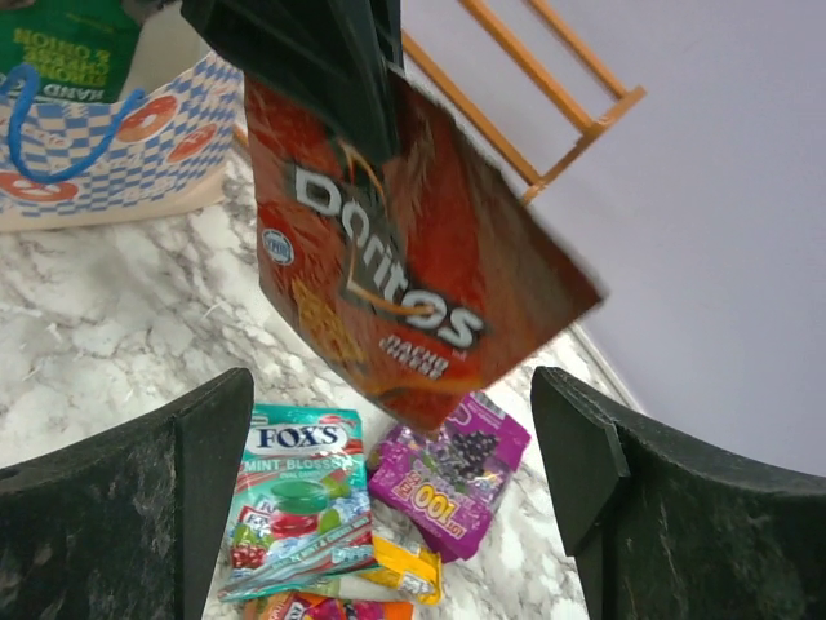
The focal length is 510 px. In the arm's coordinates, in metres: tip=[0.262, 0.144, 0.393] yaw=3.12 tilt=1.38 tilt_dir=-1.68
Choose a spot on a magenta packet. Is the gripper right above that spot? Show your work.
Magenta packet: pixel (448, 478)
Where the gripper would land: (224, 513)
Gap right in the image ≈ 0.198 m
Gap up in the image ≈ 0.035 m
Image right, in the arm's axes = (cos(yaw), sin(yaw)) = (cos(3.12), sin(3.12)) = (-1.000, 0.022)
Image up, in the arm's axes = (-sin(yaw), cos(yaw)) = (-0.022, -1.000)
Move = gap right × image right + gap up × image up = 0.198 × (-1.000, 0.022) + 0.035 × (-0.022, -1.000) = (-0.199, -0.031) m
New position = tip + move = (0.262, 0.144) + (-0.199, -0.031) = (0.063, 0.113) m
Length of the move = √((-0.199)² + (-0.031)²) = 0.201 m
Lined up (within 0.02 m)? 0.201 ≥ 0.02, so no
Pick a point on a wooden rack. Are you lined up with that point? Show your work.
Wooden rack: pixel (591, 128)
Where the gripper would land: (224, 513)
Gap right in the image ≈ 0.208 m
Gap up in the image ≈ 0.275 m
Image right, in the arm's axes = (cos(yaw), sin(yaw)) = (cos(3.12), sin(3.12)) = (-1.000, 0.022)
Image up, in the arm's axes = (-sin(yaw), cos(yaw)) = (-0.022, -1.000)
Move = gap right × image right + gap up × image up = 0.208 × (-1.000, 0.022) + 0.275 × (-0.022, -1.000) = (-0.214, -0.270) m
New position = tip + move = (0.262, 0.144) + (-0.214, -0.270) = (0.048, -0.126) m
Length of the move = √((-0.214)² + (-0.270)²) = 0.345 m
Lined up (within 0.02 m)? 0.345 ≥ 0.02, so no
